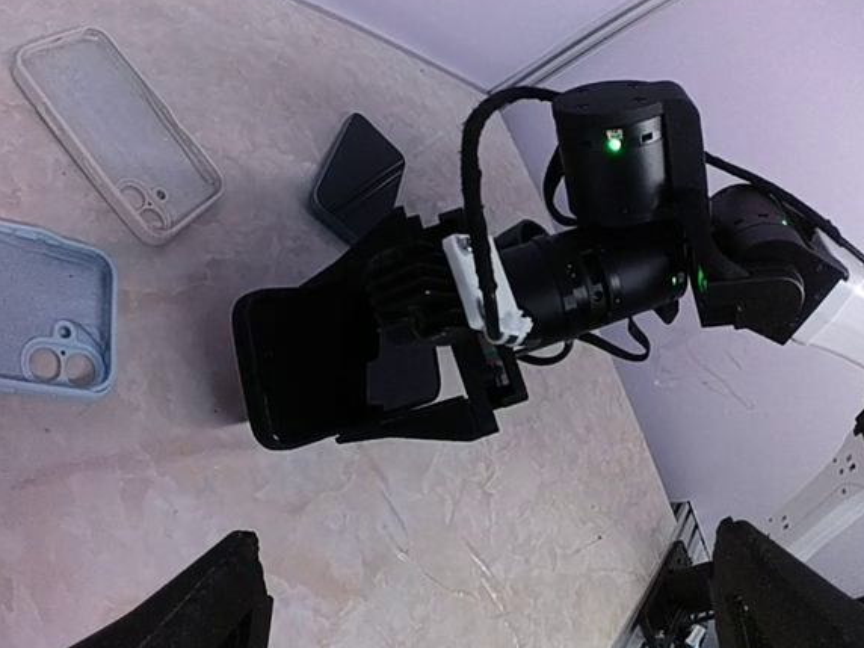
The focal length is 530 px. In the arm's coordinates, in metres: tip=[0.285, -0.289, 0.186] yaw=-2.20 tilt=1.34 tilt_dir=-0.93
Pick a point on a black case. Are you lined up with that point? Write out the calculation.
Black case: pixel (292, 373)
Where the gripper would land if lowered straight down: (166, 597)
Error right in the picture ≈ 0.016 m
Error up in the picture ≈ 0.109 m
Picture right, in the arm's axes = (cos(yaw), sin(yaw)) = (cos(-2.20), sin(-2.20)) = (-0.589, -0.808)
Picture up, in the arm's axes = (-sin(yaw), cos(yaw)) = (0.808, -0.589)
Move = error right × picture right + error up × picture up = 0.016 × (-0.589, -0.808) + 0.109 × (0.808, -0.589) = (0.079, -0.077) m
Goal = tip + move = (0.285, -0.289) + (0.079, -0.077) = (0.364, -0.366) m
Length of the move = √(0.079² + (-0.077)²) = 0.110 m
Lined up (within 0.02 m)? 0.110 ≥ 0.02, so no
